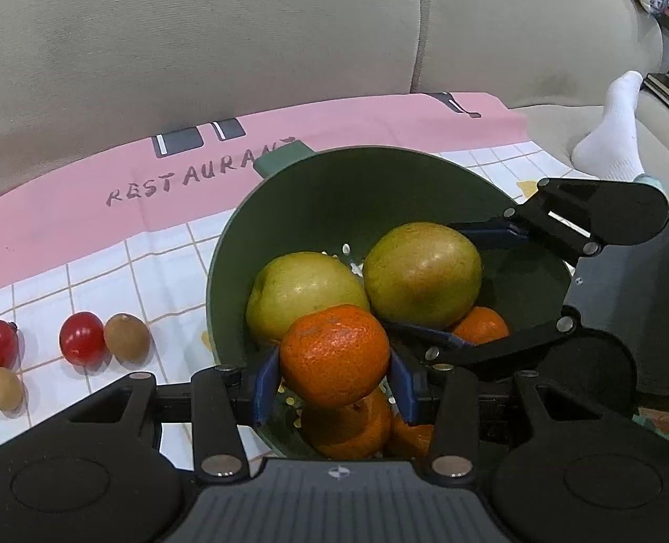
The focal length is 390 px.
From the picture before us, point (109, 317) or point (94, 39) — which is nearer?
point (109, 317)

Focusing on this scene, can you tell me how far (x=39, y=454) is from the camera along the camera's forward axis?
0.164 feet

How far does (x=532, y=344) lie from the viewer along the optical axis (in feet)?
0.447

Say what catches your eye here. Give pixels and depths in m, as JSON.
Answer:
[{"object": "green bowl", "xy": [336, 181], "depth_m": 0.223}, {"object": "tangerine", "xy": [333, 354], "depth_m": 0.132}, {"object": "beige sofa", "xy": [178, 13], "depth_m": 0.271}]

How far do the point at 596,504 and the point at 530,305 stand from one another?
0.655ft

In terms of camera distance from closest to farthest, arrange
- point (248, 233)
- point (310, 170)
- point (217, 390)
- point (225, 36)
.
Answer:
point (217, 390)
point (248, 233)
point (310, 170)
point (225, 36)

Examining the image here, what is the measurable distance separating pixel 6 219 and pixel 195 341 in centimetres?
20.9

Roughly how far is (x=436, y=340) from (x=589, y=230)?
0.092 metres

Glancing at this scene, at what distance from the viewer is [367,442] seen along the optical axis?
0.175 m

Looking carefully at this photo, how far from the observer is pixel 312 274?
190mm

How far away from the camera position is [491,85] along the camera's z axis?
48.8 centimetres

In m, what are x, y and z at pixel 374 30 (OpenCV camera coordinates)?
(0.044, -0.264, 0.371)

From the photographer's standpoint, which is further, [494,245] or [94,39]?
[94,39]

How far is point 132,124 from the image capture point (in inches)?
12.20

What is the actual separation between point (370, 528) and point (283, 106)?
1.299 ft

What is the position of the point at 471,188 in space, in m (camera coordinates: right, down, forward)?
(0.087, -0.052, 0.234)

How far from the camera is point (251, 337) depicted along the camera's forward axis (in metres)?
0.190

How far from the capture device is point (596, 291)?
0.423 feet
